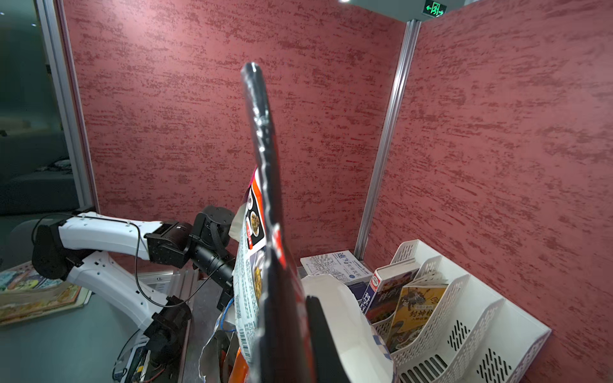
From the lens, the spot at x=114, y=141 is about 62.9 cm away.
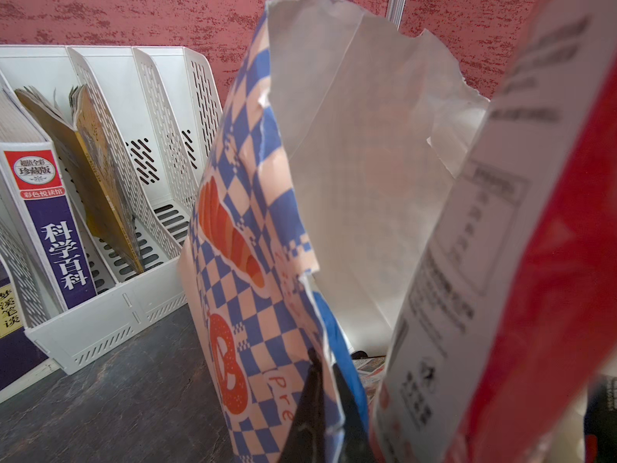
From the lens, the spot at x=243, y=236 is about 10.8 cm away.
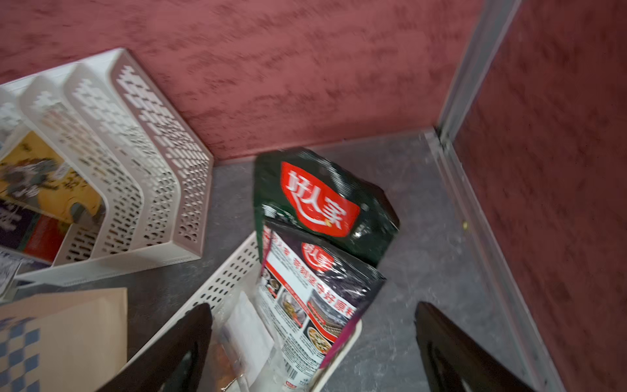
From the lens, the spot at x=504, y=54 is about 34.5 cm away.
